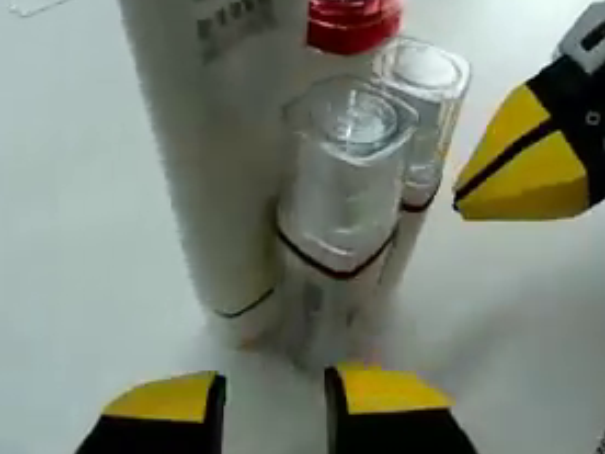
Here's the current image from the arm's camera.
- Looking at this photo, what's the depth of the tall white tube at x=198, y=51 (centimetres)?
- Around 8.4 cm.
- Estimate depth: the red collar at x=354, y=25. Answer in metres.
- Roughly 0.122 m.
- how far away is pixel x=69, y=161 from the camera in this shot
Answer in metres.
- It's about 0.256 m away.
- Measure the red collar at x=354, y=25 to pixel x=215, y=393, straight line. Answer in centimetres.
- ~10.4 cm
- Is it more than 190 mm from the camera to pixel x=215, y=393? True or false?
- false
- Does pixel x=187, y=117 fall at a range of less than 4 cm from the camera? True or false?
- false
